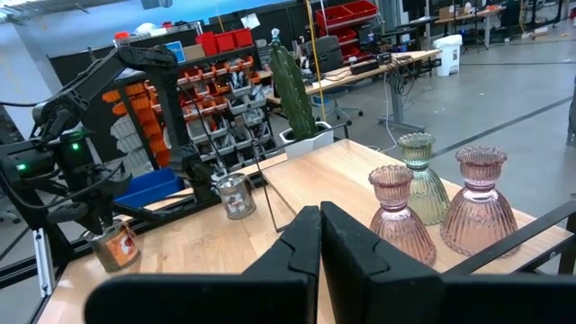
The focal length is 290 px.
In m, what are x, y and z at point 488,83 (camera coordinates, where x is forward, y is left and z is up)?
(3.760, -2.558, 1.042)

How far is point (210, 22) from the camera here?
431.1cm

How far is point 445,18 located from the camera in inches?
177.78

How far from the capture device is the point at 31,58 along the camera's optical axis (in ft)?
12.883

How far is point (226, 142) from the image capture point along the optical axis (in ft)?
7.736

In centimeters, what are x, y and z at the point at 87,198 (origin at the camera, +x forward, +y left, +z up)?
(56.2, 39.0, -6.7)

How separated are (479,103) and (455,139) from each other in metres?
0.997

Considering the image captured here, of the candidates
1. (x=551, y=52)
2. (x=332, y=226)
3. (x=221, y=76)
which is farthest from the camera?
(x=551, y=52)

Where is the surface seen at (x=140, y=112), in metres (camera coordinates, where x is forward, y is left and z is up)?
(2.555, 1.305, 0.446)

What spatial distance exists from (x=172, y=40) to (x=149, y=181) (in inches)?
79.87

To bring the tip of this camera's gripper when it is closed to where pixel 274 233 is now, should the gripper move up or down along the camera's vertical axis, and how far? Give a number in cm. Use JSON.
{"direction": "down", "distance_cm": 13.0}

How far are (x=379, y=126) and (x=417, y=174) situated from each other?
3.028 meters

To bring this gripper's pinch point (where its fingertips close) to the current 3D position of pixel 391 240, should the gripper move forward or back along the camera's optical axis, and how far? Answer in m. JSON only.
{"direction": "forward", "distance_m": 0.164}

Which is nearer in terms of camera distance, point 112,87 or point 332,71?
point 112,87

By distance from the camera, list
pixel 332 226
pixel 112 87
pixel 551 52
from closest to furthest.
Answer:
pixel 332 226
pixel 112 87
pixel 551 52

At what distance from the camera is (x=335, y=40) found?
133.95 inches

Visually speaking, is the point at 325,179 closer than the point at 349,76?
Yes

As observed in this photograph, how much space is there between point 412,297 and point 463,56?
21.030ft

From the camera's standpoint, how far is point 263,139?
247.7 centimetres

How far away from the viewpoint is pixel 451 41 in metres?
3.961

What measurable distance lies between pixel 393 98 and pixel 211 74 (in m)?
1.773

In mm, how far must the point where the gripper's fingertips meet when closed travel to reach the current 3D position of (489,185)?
226

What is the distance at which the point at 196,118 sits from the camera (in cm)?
225.1

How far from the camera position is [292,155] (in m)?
0.727

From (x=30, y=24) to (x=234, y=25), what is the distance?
271.9 cm

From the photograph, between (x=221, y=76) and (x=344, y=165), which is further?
(x=221, y=76)

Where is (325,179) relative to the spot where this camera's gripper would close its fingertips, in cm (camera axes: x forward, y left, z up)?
(37.3, -4.7, -0.7)
